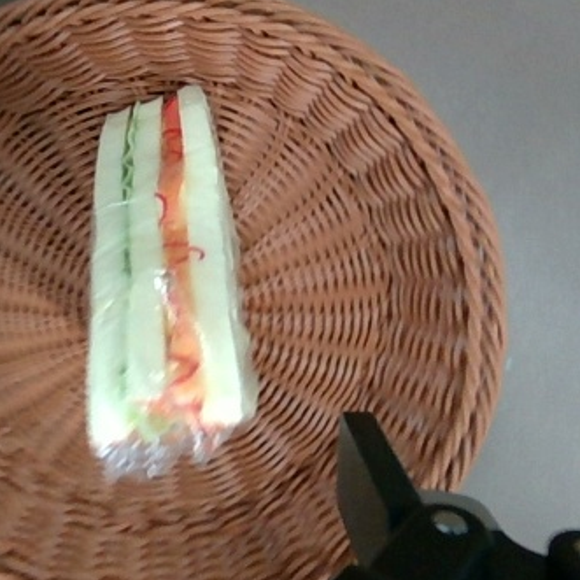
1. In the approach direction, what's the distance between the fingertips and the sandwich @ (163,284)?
2.8 in from the fingertips.
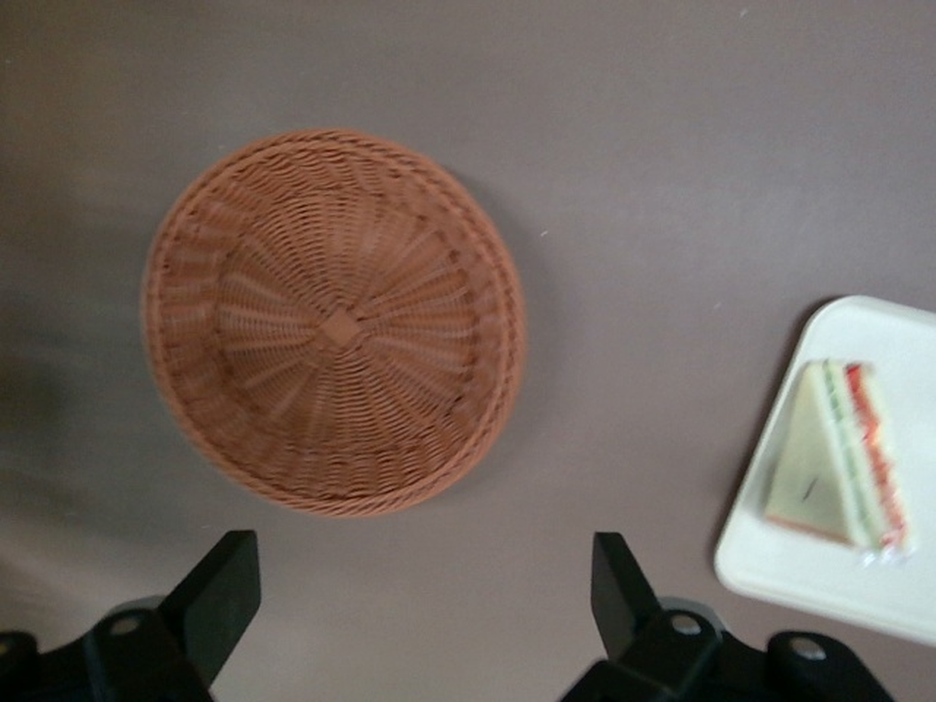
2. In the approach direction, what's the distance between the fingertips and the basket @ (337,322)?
12.1 in from the fingertips.
